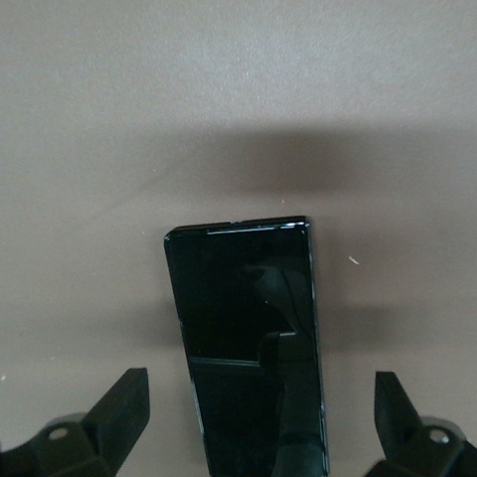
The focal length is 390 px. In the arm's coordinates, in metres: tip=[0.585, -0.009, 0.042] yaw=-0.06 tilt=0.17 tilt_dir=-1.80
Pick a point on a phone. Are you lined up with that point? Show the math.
Phone: at (248, 338)
Spot straight below the gripper: (270, 337)
Offset right in the image ~ -0.011 m
Offset up in the image ~ -0.001 m
Image right, in the arm's axes = (cos(yaw), sin(yaw)) = (cos(-0.06), sin(-0.06)) = (0.998, -0.060)
Image up, in the arm's axes = (-sin(yaw), cos(yaw)) = (0.060, 0.998)
Move = offset right * image right + offset up * image up = -0.011 * (0.998, -0.060) + (-0.001) * (0.060, 0.998) = (-0.011, 0.000) m
New position = tip + move = (0.585, -0.009) + (-0.011, 0.000) = (0.574, -0.009) m
Length of the move = sqrt((-0.011)**2 + 0.000**2) = 0.011 m
Lined up (within 0.02 m)? 0.011 < 0.02, so yes
